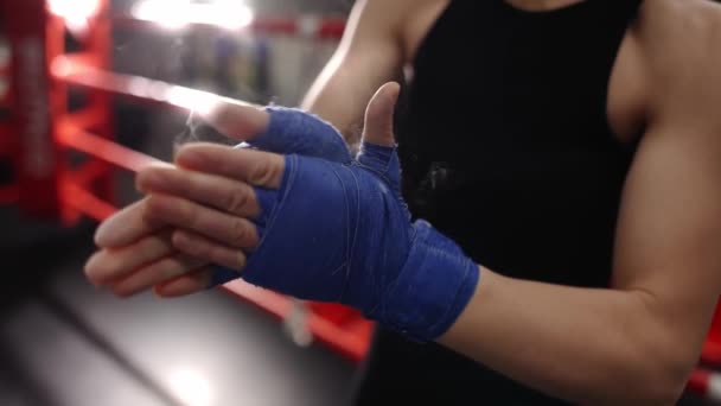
1. Give the depth of the blue hand wrap at (x=358, y=245) relative to the camera. I need it in meters. Round it. Return JSON.
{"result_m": 0.52}
2. Give the depth of the spot at (x=256, y=229) relative to the camera. I need it in meters. Round it. Return JSON.
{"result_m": 0.49}
3. Give the depth of the spot at (x=348, y=178) relative to the camera. I need it in meters. Round it. Return JSON.
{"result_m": 0.51}
4. Give the depth of the spot at (x=682, y=230) relative to the camera. I need it in meters. Round it. Return JSON.
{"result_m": 0.57}
5. Give the depth of the spot at (x=681, y=276) relative to the camera. I need it in meters. Round it. Return JSON.
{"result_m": 0.57}
6. How far is the spot at (x=256, y=229) away from the blue hand wrap at (x=358, y=245)? I need it in meters. Round it. Return JSON.
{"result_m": 0.07}
